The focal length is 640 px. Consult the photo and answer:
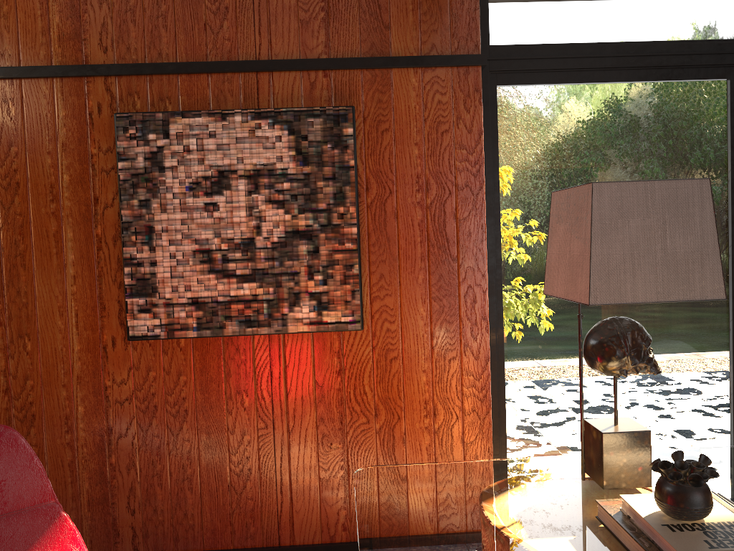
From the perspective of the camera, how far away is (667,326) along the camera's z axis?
2.69m

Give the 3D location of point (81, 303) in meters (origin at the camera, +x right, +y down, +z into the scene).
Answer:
(-1.12, 0.11, 2.49)

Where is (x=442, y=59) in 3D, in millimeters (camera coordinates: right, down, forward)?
(296, -846, 2488)

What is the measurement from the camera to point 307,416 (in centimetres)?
255

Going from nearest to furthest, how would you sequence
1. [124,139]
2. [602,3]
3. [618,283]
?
[618,283], [124,139], [602,3]

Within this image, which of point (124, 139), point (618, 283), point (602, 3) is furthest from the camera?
point (602, 3)

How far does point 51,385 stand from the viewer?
250 centimetres

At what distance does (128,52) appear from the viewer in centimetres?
245

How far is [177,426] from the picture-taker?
2.53 m

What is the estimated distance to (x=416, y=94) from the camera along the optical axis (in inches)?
98.7

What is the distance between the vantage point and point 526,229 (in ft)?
8.66

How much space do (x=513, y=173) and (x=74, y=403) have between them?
6.54ft

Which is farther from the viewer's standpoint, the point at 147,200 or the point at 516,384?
the point at 516,384

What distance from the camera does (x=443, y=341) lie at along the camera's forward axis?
256 centimetres

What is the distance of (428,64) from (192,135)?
3.12ft

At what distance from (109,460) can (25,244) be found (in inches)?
35.9

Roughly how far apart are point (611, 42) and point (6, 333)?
2682mm

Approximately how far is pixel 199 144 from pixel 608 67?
1.67m

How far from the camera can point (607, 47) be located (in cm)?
260

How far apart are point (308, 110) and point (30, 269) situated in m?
1.24

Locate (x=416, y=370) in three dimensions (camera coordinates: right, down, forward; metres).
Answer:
(0.20, 0.38, 2.56)

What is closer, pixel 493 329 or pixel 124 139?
pixel 124 139
